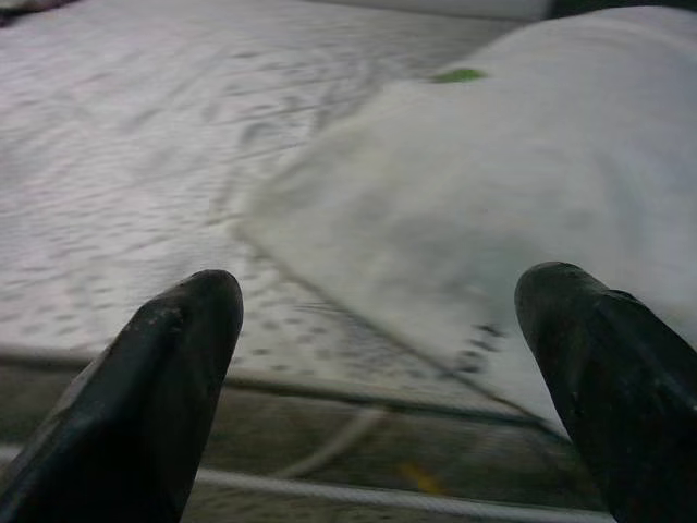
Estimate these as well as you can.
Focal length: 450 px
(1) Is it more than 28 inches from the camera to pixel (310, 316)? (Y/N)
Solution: N.
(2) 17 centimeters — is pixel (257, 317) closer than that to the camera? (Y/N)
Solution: N.
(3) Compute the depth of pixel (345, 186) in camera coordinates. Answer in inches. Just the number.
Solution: 12.9
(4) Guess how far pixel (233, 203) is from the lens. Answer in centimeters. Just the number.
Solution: 42.1
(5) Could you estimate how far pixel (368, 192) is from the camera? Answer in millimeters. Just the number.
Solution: 316
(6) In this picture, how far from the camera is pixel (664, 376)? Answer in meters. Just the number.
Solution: 0.059
